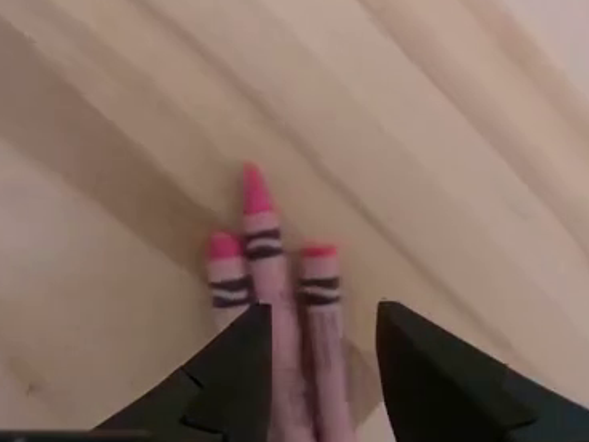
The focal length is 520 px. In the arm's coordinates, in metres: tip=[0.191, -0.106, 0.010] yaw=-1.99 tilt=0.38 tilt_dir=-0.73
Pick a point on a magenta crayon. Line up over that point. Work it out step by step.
Magenta crayon: pixel (264, 253)
Where the gripper would land: (317, 309)
Offset right in the image ≈ -0.012 m
Offset up in the image ≈ 0.013 m
Image right, in the arm's axes = (cos(yaw), sin(yaw)) = (cos(-1.99), sin(-1.99)) = (-0.407, -0.913)
Image up, in the arm's axes = (-sin(yaw), cos(yaw)) = (0.913, -0.407)
Move = offset right × image right + offset up × image up = -0.012 × (-0.407, -0.913) + 0.013 × (0.913, -0.407) = (0.017, 0.006) m
Target = tip + move = (0.191, -0.106) + (0.017, 0.006) = (0.208, -0.100) m
Length of the move = √(0.017² + 0.006²) = 0.018 m
Lined up before moving (within 0.02 m)? 0.018 < 0.02, so yes
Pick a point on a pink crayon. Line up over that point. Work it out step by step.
Pink crayon: pixel (232, 298)
Where the gripper would land: (317, 309)
Offset right in the image ≈ -0.020 m
Offset up in the image ≈ 0.003 m
Image right, in the arm's axes = (cos(yaw), sin(yaw)) = (cos(-1.99), sin(-1.99)) = (-0.407, -0.913)
Image up, in the arm's axes = (-sin(yaw), cos(yaw)) = (0.913, -0.407)
Move = offset right × image right + offset up × image up = -0.020 × (-0.407, -0.913) + 0.003 × (0.913, -0.407) = (0.011, 0.017) m
Target = tip + move = (0.191, -0.106) + (0.011, 0.017) = (0.202, -0.089) m
Length of the move = √(0.011² + 0.017²) = 0.02025 m
Lined up before moving (within 0.02 m)? 0.02025 ≥ 0.02, so no
